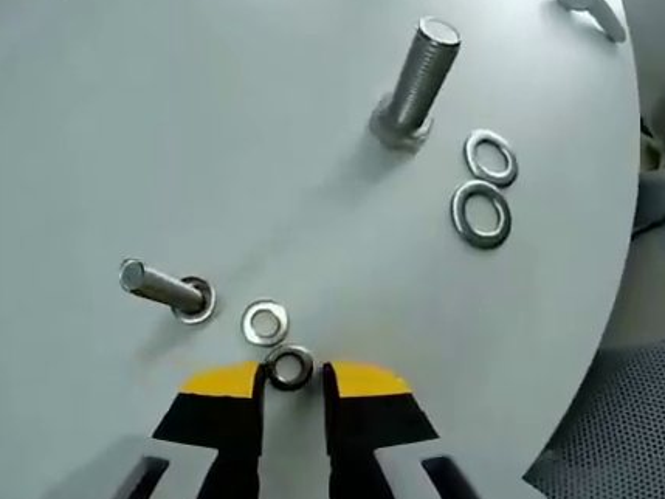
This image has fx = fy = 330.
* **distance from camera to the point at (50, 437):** 100 mm
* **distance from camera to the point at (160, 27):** 173 mm
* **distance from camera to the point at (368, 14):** 192 mm
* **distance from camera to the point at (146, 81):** 158 mm
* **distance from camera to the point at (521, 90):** 189 mm
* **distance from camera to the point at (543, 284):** 151 mm
